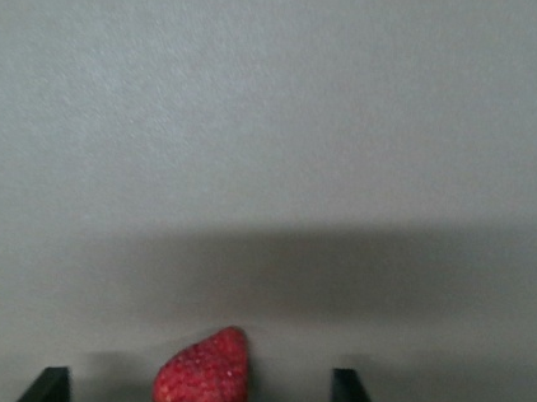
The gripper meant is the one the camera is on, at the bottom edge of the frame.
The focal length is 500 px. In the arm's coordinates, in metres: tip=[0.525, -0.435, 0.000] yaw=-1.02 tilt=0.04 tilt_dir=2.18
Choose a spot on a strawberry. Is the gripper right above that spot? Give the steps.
Strawberry: pixel (200, 386)
Spot straight below the gripper: (200, 384)
Offset right in the image ~ 0.002 m
Offset up in the image ~ 0.008 m
Image right, in the arm's axes = (cos(yaw), sin(yaw)) = (cos(-1.02), sin(-1.02)) = (0.523, -0.852)
Image up, in the arm's axes = (-sin(yaw), cos(yaw)) = (0.852, 0.523)
Move = offset right * image right + offset up * image up = 0.002 * (0.523, -0.852) + 0.008 * (0.852, 0.523) = (0.008, 0.002) m
Goal = tip + move = (0.525, -0.435) + (0.008, 0.002) = (0.533, -0.433) m
Distance to move = sqrt(0.008**2 + 0.002**2) = 0.008 m
Lined up (within 0.02 m)? 0.008 < 0.02, so yes
